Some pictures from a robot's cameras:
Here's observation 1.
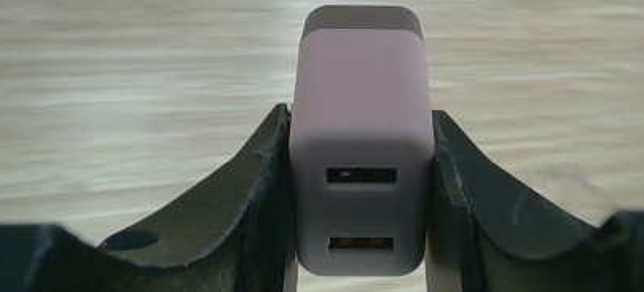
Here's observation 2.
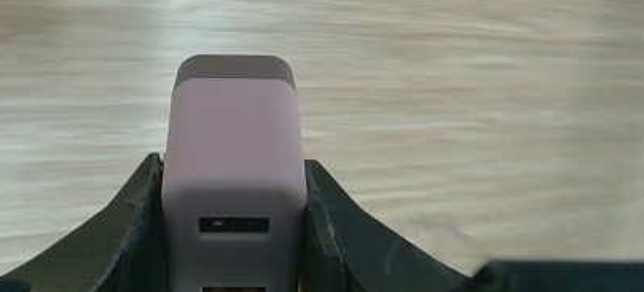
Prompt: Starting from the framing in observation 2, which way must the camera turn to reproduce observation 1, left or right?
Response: Left

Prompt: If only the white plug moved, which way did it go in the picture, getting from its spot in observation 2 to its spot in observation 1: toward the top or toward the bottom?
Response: Toward the top

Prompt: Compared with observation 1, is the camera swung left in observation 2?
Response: No

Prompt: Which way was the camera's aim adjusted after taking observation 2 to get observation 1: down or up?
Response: Down

